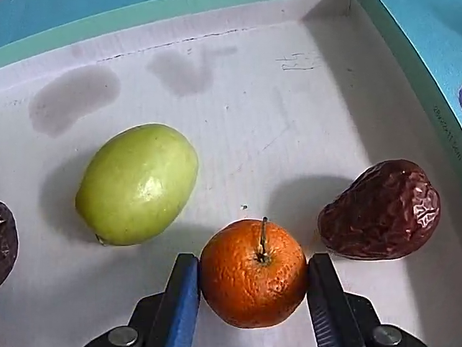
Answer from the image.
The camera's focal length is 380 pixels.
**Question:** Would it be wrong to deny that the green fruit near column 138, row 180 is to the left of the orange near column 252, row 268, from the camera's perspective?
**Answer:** Yes.

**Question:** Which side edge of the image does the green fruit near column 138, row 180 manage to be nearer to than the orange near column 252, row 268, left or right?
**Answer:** Left.

